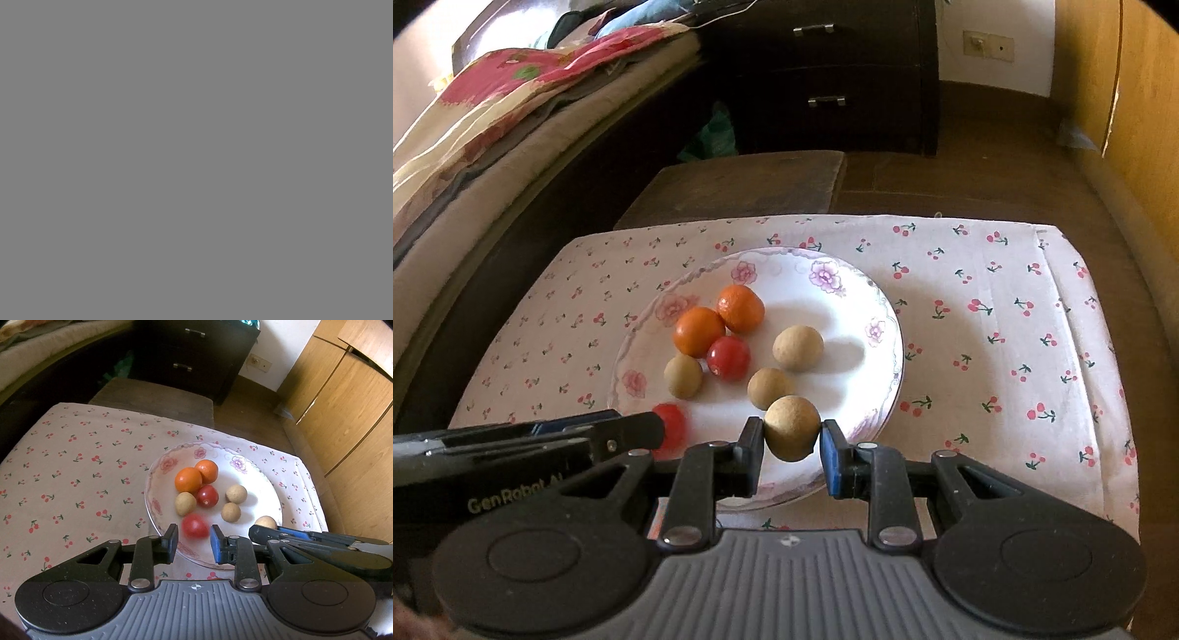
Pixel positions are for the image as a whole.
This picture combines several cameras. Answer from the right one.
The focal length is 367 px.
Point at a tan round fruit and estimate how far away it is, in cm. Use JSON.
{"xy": [792, 426], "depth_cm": 13.4}
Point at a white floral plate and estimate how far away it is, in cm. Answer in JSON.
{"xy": [876, 306], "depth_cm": 22.1}
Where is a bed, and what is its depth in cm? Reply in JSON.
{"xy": [515, 113], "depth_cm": 32.8}
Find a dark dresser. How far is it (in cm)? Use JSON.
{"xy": [835, 73], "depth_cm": 70.5}
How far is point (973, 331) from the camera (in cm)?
22.7
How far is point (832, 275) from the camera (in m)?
0.25
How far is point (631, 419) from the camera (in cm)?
14.5
